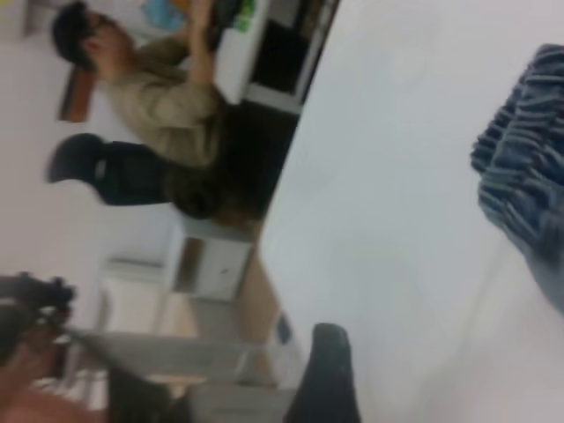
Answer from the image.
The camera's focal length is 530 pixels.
For pixel (350, 25) and pixel (200, 293), which is farther from the camera?
Answer: Pixel (200, 293)
Find a tan shirt. Give the pixel, then the depth in millimeters.
Answer: (163, 98), 1666 millimetres
Pixel (323, 249) and pixel (426, 123): which of them is farther from the lens?
Answer: Pixel (323, 249)
Which would the camera see as farther away: the plain white tabletop seen at (397, 229) or pixel (523, 47)?
Answer: The plain white tabletop seen at (397, 229)
